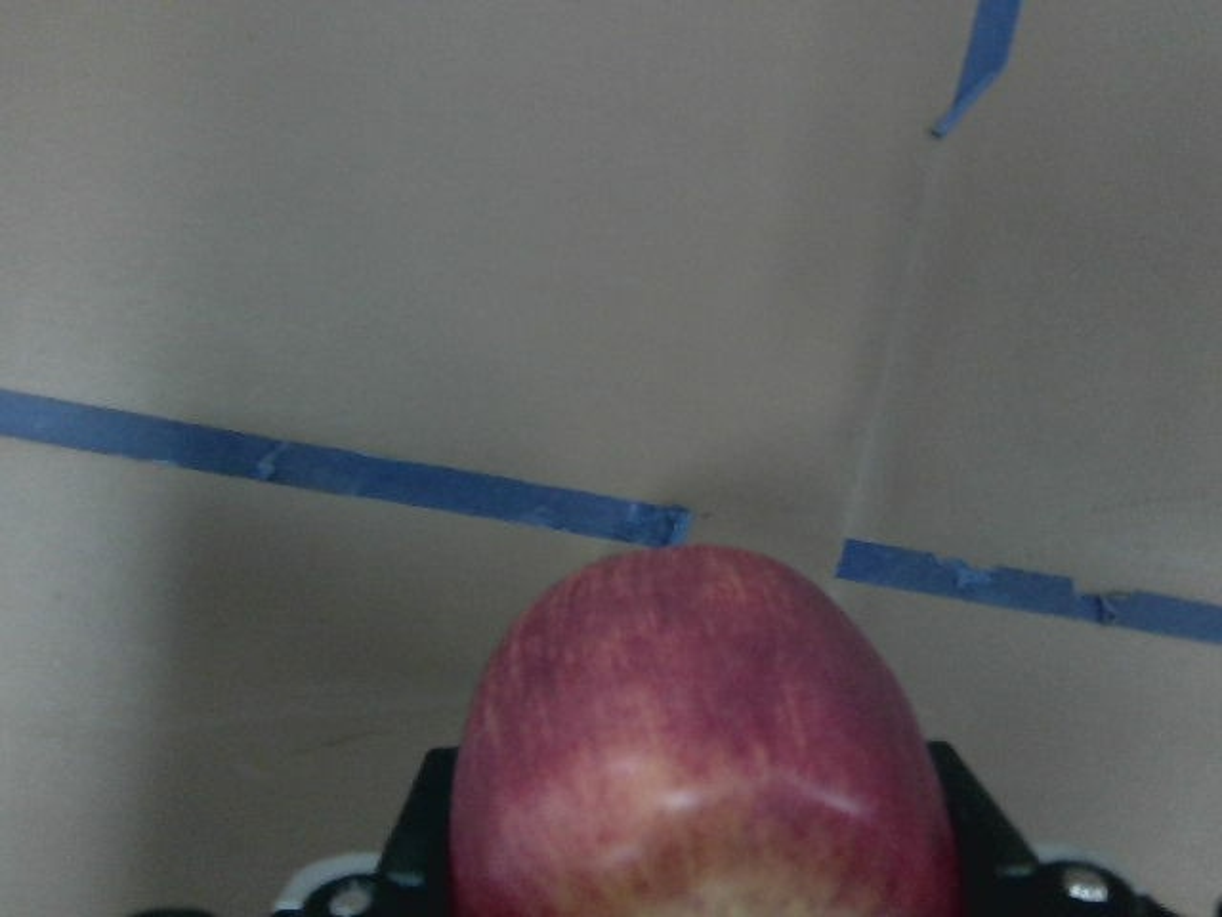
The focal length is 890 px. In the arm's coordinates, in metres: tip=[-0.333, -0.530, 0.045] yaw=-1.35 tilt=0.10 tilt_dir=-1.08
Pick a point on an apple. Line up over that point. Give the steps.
Apple: at (694, 744)
Going straight down, the gripper lands at: (651, 689)
Gap right in the image ≈ -0.006 m (as if seen from straight overhead; perspective puts the point's pixel right of the landing spot)
Gap up in the image ≈ 0.024 m (as if seen from straight overhead; perspective puts the point's pixel below the landing spot)
Image right, in the arm's axes = (cos(yaw), sin(yaw)) = (cos(-1.35), sin(-1.35)) = (0.219, -0.976)
Image up, in the arm's axes = (-sin(yaw), cos(yaw)) = (0.976, 0.219)
Move = gap right × image right + gap up × image up = -0.006 × (0.219, -0.976) + 0.024 × (0.976, 0.219) = (0.022, 0.011) m
Goal = tip + move = (-0.333, -0.530) + (0.022, 0.011) = (-0.311, -0.519) m
Length of the move = √(0.022² + 0.011²) = 0.025 m
Lined up before the move (within 0.02 m)? 0.025 ≥ 0.02, so no
